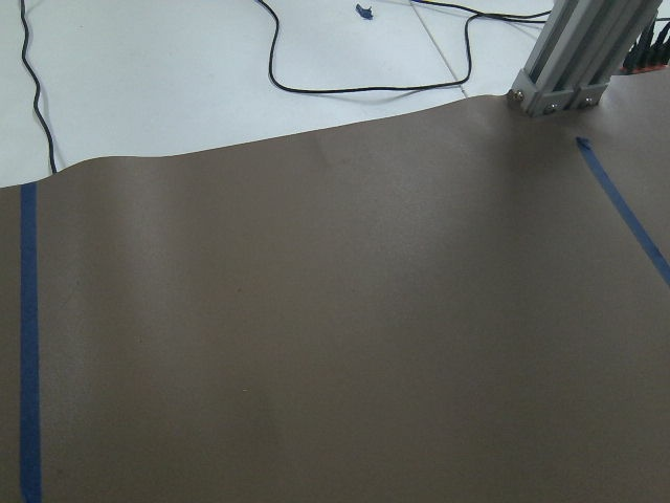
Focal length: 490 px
(1) Report the depth value at the surface at <269, 457>. Give it in inches.
Solution: That's 10.0 inches.
(2) Which one is closer up, the surface at <71, 361> or the surface at <494, 135>?
Solution: Closer: the surface at <71, 361>
(3) From this vantage point, how far off is the surface at <64, 351> in inches?
Solution: It's about 10.8 inches away.
(4) Checking: how far is the surface at <156, 336> from my camera right now in inches?
Solution: The depth is 11.1 inches.
(5) What is the distance between the camera and the surface at <555, 368> in inches?
Solution: The camera is 11.4 inches from the surface at <555, 368>.
(6) depth from camera for the surface at <575, 324>
Give it in inches.
Solution: About 11.9 inches.
